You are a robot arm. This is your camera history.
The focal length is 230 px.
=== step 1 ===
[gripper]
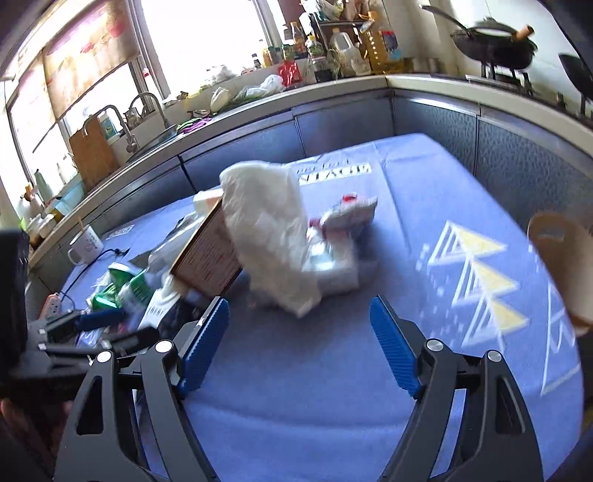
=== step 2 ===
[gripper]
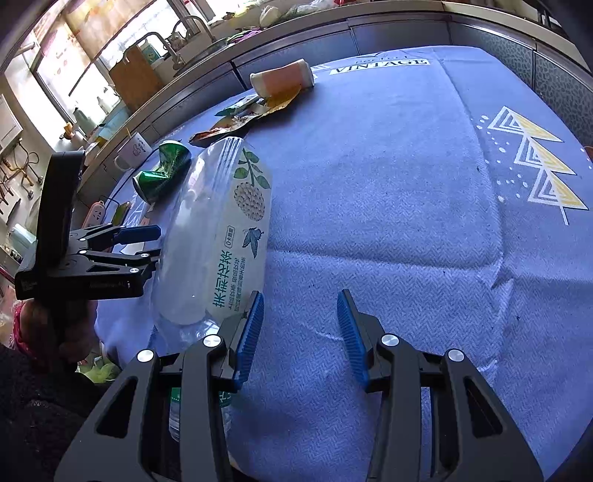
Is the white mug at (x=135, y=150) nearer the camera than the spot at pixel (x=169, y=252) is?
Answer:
No.
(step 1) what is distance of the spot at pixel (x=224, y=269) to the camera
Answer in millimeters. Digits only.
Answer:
222
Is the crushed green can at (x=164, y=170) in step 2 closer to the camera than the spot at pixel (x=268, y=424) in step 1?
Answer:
No.
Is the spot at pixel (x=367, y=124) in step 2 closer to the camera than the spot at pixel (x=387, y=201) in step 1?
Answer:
Yes.
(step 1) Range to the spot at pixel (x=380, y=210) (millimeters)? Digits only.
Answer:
285
